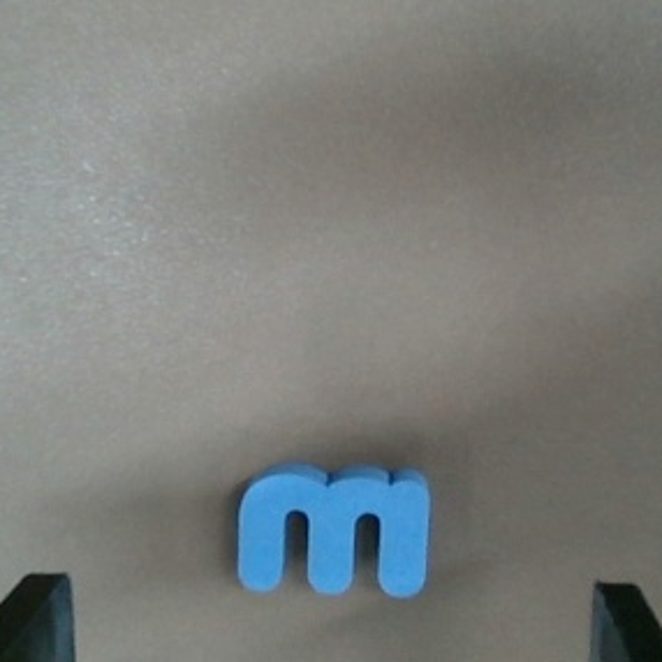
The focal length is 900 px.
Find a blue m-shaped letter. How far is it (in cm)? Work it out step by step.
Pixel: (348, 496)
Edge pixels: (329, 593), (337, 473)
Span in pixels = sqrt((337 - 329)^2 + (593 - 473)^2) = 120 px
True span: about 2.4 cm
Distance = focal length * true span / span in pixels = 900 * 2.4 / 120 = 18.0 cm
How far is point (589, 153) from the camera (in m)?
0.172
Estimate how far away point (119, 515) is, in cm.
18.0
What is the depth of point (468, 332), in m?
0.176
